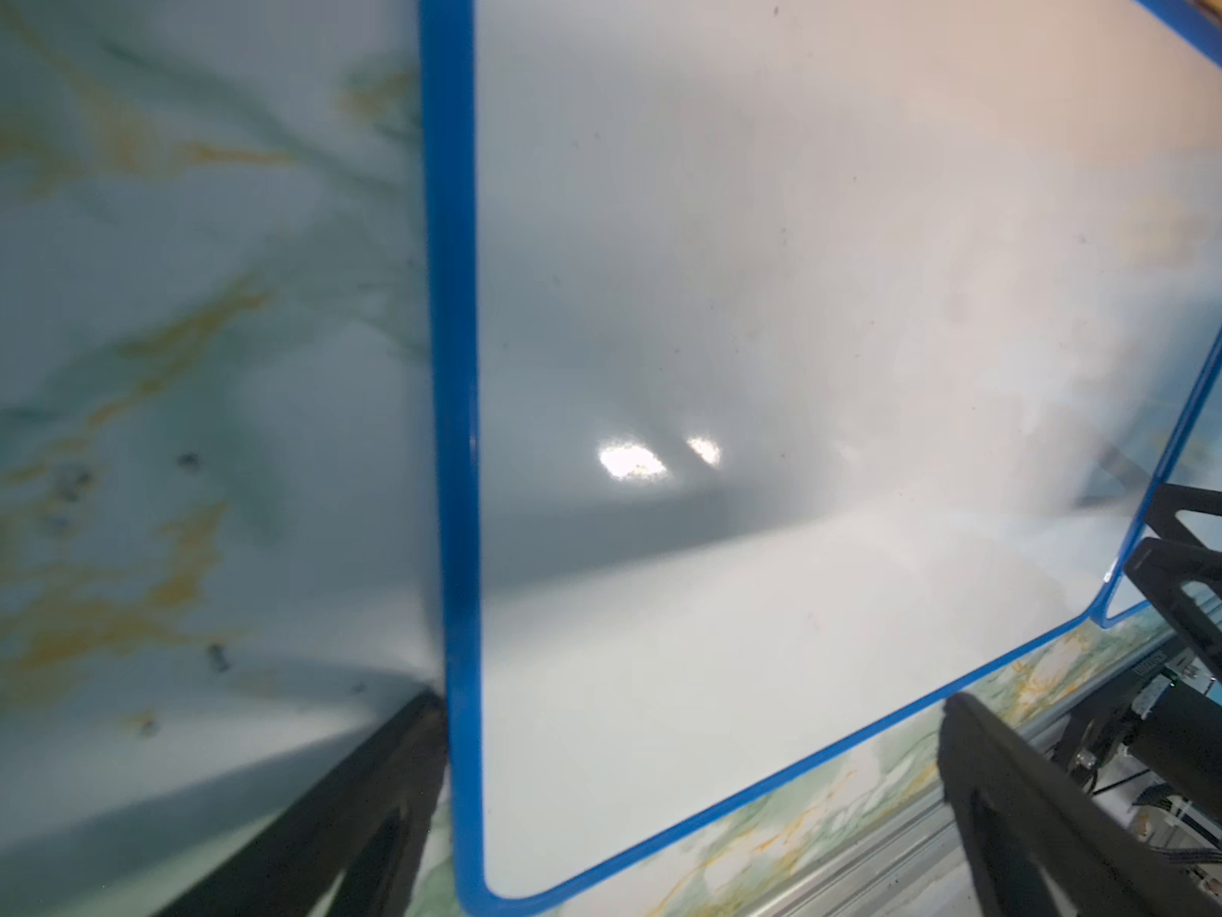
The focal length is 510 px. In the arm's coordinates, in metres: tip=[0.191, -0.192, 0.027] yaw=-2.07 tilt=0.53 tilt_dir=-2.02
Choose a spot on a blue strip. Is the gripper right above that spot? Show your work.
Blue strip: at (450, 71)
Where the gripper would land: (636, 647)
Gap right in the image ~ -0.020 m
Gap up in the image ~ 0.096 m
Image right, in the arm's axes = (cos(yaw), sin(yaw)) = (cos(-2.07), sin(-2.07)) = (-0.479, -0.878)
Image up, in the arm's axes = (-sin(yaw), cos(yaw)) = (0.878, -0.479)
Move = gap right * image right + gap up * image up = -0.020 * (-0.479, -0.878) + 0.096 * (0.878, -0.479) = (0.094, -0.028) m
Target = tip + move = (0.191, -0.192) + (0.094, -0.028) = (0.285, -0.220) m
Length of the move = sqrt(0.094**2 + (-0.028)**2) = 0.098 m
Lined up (within 0.02 m)? 0.098 >= 0.02, so no
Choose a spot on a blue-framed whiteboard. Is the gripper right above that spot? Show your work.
Blue-framed whiteboard: at (816, 265)
Where the gripper would land: (636, 647)
Gap right in the image ~ 0.040 m
Gap up in the image ~ 0.071 m
Image right, in the arm's axes = (cos(yaw), sin(yaw)) = (cos(-2.07), sin(-2.07)) = (-0.479, -0.878)
Image up, in the arm's axes = (-sin(yaw), cos(yaw)) = (0.878, -0.479)
Move = gap right * image right + gap up * image up = 0.040 * (-0.479, -0.878) + 0.071 * (0.878, -0.479) = (0.043, -0.069) m
Target = tip + move = (0.191, -0.192) + (0.043, -0.069) = (0.234, -0.261) m
Length of the move = sqrt(0.043**2 + (-0.069)**2) = 0.081 m
Lined up (within 0.02 m)? 0.081 >= 0.02, so no
